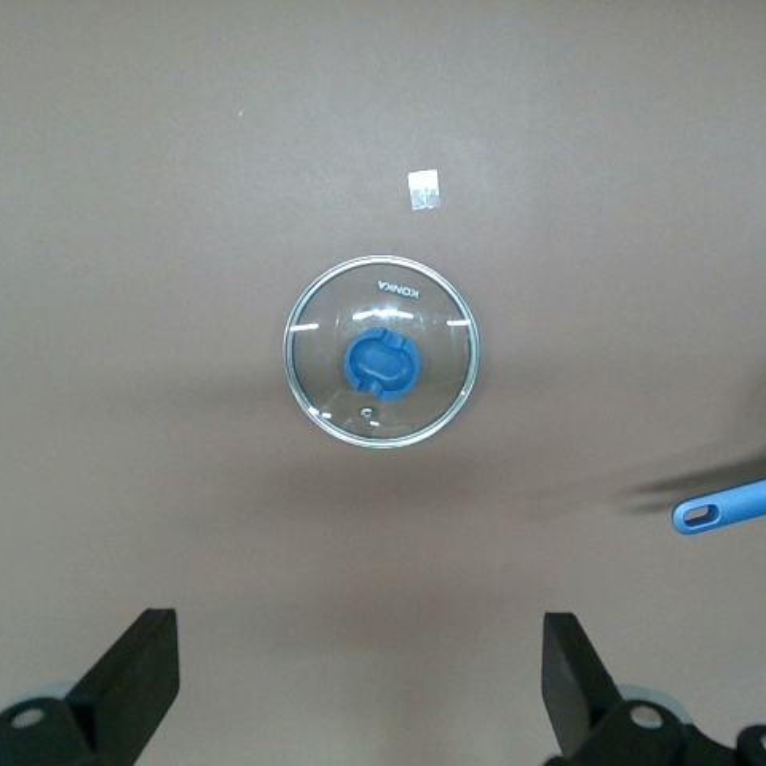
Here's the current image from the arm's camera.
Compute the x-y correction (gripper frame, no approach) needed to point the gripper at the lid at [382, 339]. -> 0.007 m to the left, then 0.073 m up
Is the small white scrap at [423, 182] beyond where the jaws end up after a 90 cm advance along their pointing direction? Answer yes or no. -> no
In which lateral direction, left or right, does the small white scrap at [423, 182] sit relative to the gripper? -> right
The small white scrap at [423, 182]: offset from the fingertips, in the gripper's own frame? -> 0.028 m to the right, then 0.206 m up, then 0.380 m forward
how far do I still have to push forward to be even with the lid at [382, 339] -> 0.345 m
